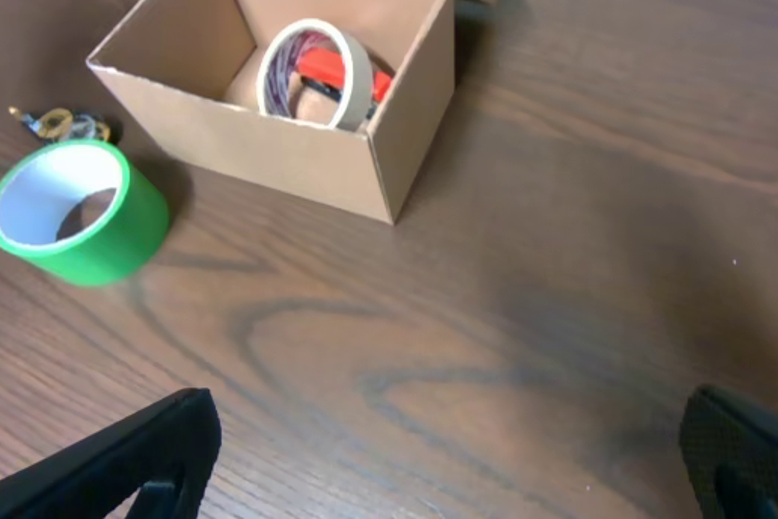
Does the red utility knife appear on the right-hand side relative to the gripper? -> No
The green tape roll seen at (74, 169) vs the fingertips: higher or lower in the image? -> Higher
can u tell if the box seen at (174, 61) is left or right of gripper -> Left
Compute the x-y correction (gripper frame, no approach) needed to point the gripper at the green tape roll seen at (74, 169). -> Left: 268 millimetres / down: 23 millimetres
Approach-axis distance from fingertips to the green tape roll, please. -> ~264 millimetres
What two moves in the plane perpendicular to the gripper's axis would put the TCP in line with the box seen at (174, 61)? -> Left: 200 millimetres / up: 47 millimetres
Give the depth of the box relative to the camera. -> ~353 millimetres
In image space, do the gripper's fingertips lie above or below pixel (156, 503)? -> Above
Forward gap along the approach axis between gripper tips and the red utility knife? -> ~331 millimetres
